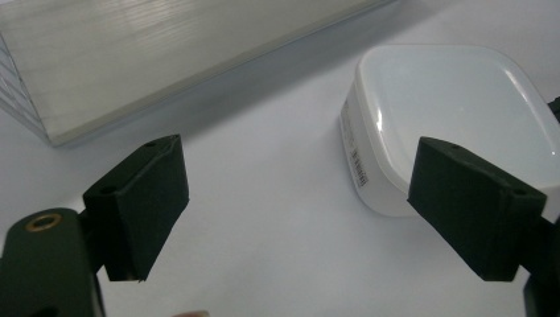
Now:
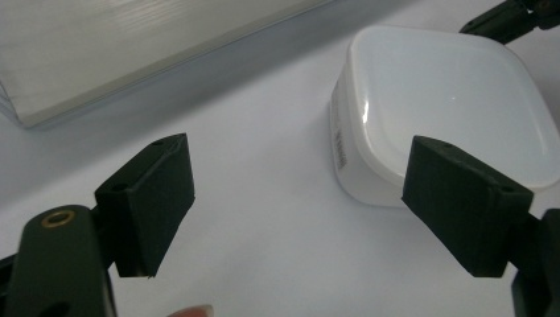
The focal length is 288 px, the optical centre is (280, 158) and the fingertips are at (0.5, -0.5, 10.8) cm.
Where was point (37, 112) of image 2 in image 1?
[65, 132]
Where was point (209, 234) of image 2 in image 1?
[217, 242]
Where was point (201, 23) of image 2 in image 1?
[217, 44]
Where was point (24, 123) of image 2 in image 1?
[53, 142]
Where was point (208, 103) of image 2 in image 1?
[223, 120]
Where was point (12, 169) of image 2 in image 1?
[42, 185]
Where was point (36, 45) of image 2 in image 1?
[64, 69]
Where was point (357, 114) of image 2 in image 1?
[371, 123]
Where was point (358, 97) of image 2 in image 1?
[371, 108]
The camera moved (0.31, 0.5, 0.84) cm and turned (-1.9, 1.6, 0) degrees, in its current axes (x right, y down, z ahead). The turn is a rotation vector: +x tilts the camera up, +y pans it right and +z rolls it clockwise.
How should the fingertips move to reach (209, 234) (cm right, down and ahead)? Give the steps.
In image 1: (217, 242)
Lens distortion: small
Corrected for the turn = (217, 242) rotated by (1.9, -1.6, 0) degrees = (209, 232)
Disparity in y = 232 - 234 = -2 px, too small to triangulate
Depth: about 18.2 cm
Right of the camera = (x - centre x) * depth / focal length = (209 - 280) * 18.2 / 288 = -4.5 cm
Down from the camera = (y - centre y) * depth / focal length = (234 - 158) * 18.2 / 288 = 4.8 cm
Offset = (right, down, depth) - fingertips = (-4.5, 4.8, 18.2) - (0.5, -0.5, 10.8) = (-5.0, 5.3, 7.4) cm
Is that point where the fingertips would close? no
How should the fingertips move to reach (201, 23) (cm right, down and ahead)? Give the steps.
In image 1: (217, 44)
Lens distortion: small
Corrected for the turn = (217, 44) rotated by (1.9, -1.6, 0) degrees = (208, 32)
Disparity in y = 32 - 23 = 9 px, too small to triangulate
Depth: about 23.9 cm
Right of the camera: about -6.6 cm
Down from the camera: about -11.4 cm
Offset = (right, down, depth) - fingertips = (-6.6, -11.4, 23.9) - (0.5, -0.5, 10.8) = (-7.1, -10.9, 13.1) cm
Is that point where the fingertips would close? no
